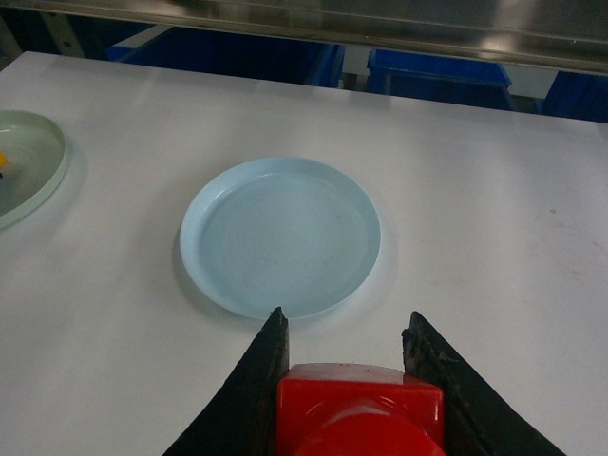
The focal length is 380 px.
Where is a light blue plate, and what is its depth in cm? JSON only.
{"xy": [280, 237], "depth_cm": 36.5}
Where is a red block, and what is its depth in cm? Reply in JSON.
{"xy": [360, 409], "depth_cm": 7.0}
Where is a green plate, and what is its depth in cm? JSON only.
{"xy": [28, 161], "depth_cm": 41.4}
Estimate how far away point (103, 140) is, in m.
0.443
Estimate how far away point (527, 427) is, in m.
0.067
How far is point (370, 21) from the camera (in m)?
0.417
